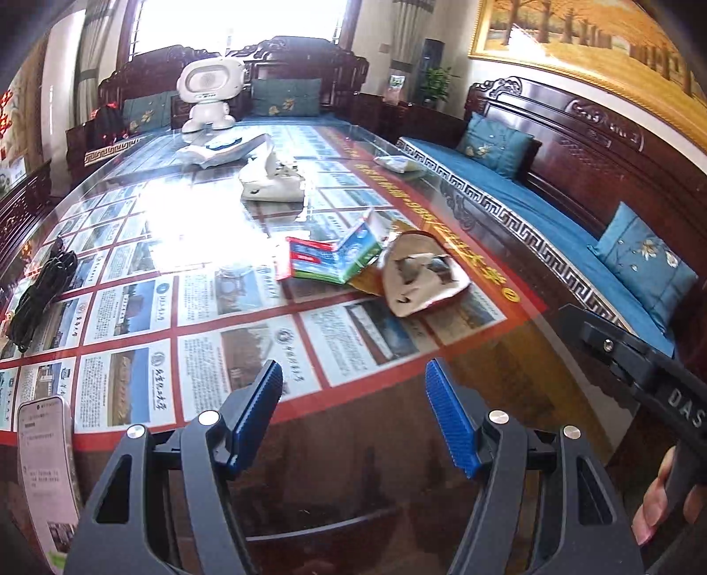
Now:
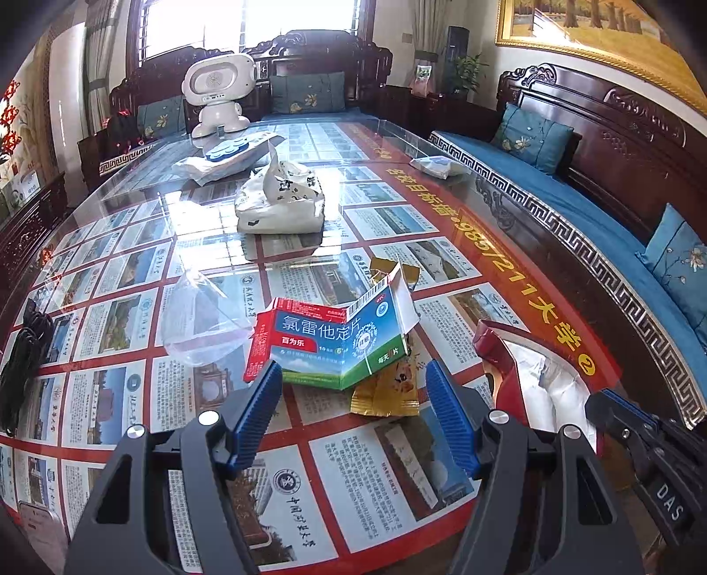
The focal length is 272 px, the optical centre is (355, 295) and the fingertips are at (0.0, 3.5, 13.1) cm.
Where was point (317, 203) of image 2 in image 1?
[301, 182]
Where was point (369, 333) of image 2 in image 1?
[356, 248]
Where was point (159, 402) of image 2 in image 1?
[186, 297]
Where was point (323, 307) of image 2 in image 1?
[316, 242]
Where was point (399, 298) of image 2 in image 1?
[373, 226]
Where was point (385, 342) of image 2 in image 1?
[369, 247]
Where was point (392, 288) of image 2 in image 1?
[367, 221]
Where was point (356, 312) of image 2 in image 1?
[342, 243]
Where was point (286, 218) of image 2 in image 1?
[280, 188]
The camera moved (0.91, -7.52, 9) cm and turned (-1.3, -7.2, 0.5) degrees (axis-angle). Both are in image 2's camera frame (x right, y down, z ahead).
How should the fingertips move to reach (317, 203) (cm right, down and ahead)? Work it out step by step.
Same point in image 1: (301, 182)
Lens distortion: too large to triangulate
Depth by eye ≈ 30.4 cm
Right of the camera ≈ -4.5 cm
Down from the camera ≈ -10.8 cm
Offset = (right, down, depth) − fingertips = (-4.5, -10.8, 30.4) − (0.0, 3.5, 13.1) = (-4.5, -14.3, 17.3) cm
Between the fingers? no
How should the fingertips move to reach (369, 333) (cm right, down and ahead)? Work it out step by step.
Same point in image 1: (356, 248)
Lens distortion: small
Corrected for the turn = (356, 248) rotated by (1.3, 7.2, -0.5) degrees = (390, 241)
Shift in y = 241 − 333 = -92 px
Pixels from centre = 241 − 295 = -54 px
Depth = (focal length × move down − pixels from centre × move ahead) ÷ shift = (272 × (-7.52) − (-54) × 9) ÷ (-92) = (-2045.44 − (-486)) ÷ (-92) = -1559.44 ÷ (-92) = 17.0 cm
Right of the camera = (x − centre x) × depth ÷ focal length = (369 − 355) × 17.0 ÷ 272 = 0.9 cm
Down from the camera = (y − centre y) × depth ÷ focal length = (333 − 295) × 17.0 ÷ 272 = 2.4 cm
Offset = (right, down, depth) − fingertips = (0.9, 2.4, 17.0) − (0.0, 3.5, 13.1) = (0.9, -1.1, 3.9) cm
Between the fingers? no
